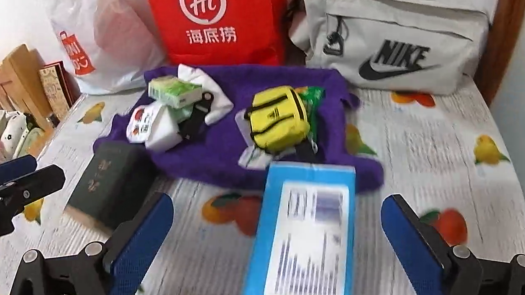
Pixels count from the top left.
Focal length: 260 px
**Question:** If a banner gradually covered the image from the bottom up, which of the blue packet located at (301, 265) or the yellow pouch would be hidden first?
**Answer:** The blue packet

**Question:** If you slide a sheet of paper up over the printed photo from its bottom edge, which of the yellow pouch or the blue packet located at (301, 265) gets hidden first?
**Answer:** The blue packet

